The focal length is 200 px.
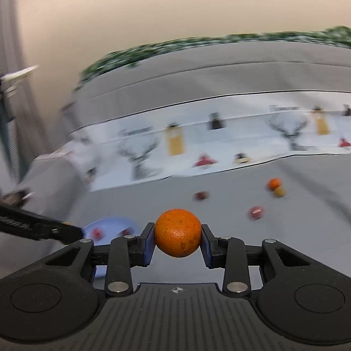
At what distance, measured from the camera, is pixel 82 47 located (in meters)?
0.831

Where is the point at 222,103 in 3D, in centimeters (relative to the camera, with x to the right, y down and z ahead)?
(17.6, -27.6, 72.2)

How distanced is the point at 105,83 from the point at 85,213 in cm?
54.9

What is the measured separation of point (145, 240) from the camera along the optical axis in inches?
4.14

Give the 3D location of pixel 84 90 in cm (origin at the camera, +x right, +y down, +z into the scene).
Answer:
(-41.5, -39.1, 79.8)

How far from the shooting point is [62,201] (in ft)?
1.881

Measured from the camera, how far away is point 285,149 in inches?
26.69

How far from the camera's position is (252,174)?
60.9 centimetres

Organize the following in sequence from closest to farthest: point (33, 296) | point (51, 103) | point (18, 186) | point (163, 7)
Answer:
point (33, 296), point (18, 186), point (163, 7), point (51, 103)

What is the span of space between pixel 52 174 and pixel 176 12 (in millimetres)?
878

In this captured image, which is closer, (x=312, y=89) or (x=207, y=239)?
(x=207, y=239)

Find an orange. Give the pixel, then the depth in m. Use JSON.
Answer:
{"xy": [178, 233], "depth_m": 0.120}

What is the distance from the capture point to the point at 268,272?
70 mm

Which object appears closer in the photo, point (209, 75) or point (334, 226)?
point (334, 226)

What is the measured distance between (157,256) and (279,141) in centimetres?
61.1

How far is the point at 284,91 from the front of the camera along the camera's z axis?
0.665 metres

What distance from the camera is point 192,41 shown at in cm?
74.5

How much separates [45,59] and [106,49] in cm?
43.1
